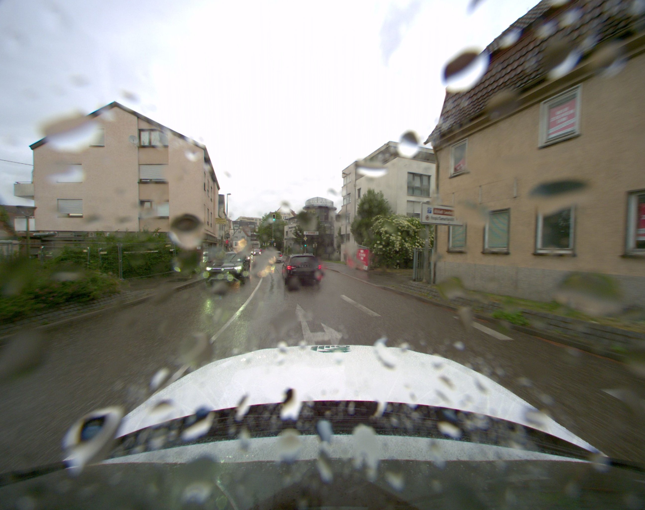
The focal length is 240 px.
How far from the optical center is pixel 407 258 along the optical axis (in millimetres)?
20477

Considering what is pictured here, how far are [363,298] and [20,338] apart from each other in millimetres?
7805

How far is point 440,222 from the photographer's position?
8.94 m

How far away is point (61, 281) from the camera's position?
5626 millimetres

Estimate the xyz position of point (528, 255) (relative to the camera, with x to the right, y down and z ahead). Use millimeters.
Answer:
(6357, 61, 7596)

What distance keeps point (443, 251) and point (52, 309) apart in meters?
12.8

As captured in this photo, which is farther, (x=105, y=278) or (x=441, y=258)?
(x=441, y=258)

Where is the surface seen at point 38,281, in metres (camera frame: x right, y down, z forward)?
(-6.66, 0.64, 5.57)

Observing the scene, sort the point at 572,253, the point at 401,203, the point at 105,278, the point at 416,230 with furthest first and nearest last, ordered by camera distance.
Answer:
1. the point at 401,203
2. the point at 416,230
3. the point at 105,278
4. the point at 572,253

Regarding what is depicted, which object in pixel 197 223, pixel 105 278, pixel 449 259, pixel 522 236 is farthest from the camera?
pixel 197 223

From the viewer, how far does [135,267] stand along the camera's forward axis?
13835mm

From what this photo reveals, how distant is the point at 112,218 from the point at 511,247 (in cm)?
2541

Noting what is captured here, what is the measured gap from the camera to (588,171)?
6.29 meters

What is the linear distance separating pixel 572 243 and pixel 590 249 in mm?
377

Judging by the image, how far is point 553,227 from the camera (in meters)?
7.85

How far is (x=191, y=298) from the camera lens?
866 centimetres

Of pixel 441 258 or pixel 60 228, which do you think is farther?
pixel 60 228

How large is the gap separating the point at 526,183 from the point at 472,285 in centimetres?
389

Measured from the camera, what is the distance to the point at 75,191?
18877 mm

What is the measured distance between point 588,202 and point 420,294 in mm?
4861

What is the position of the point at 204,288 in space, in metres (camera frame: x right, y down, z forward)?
(-5.72, 1.59, 11.23)

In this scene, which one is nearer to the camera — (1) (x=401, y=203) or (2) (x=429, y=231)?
(2) (x=429, y=231)

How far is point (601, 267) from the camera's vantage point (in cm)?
609
